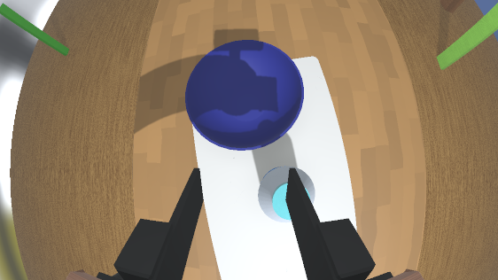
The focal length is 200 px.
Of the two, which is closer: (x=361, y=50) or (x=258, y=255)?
(x=258, y=255)

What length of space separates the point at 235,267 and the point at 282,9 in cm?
45.6

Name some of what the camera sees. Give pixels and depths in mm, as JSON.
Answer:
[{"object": "bottle", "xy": [280, 192], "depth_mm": 147}, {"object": "bowl", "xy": [243, 95], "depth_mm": 290}]

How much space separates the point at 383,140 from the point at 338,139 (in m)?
0.082

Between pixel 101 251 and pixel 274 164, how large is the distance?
6.294 feet

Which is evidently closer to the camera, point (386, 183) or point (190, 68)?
point (386, 183)

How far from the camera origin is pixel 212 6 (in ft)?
1.089

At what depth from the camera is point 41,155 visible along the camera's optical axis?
1450 millimetres

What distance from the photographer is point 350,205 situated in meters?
0.254

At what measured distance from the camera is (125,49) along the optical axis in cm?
147.1

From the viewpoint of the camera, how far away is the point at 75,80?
1516mm

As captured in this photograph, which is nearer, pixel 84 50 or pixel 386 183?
pixel 386 183

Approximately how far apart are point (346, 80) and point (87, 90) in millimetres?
2178

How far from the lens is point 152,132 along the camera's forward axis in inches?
11.93

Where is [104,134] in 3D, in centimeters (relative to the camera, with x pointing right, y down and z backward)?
(-123.4, -3.2, -135.8)

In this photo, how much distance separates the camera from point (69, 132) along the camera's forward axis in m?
1.420

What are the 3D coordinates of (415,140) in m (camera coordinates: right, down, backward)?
(0.292, 0.004, -0.256)

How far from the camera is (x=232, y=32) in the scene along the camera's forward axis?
0.316 meters
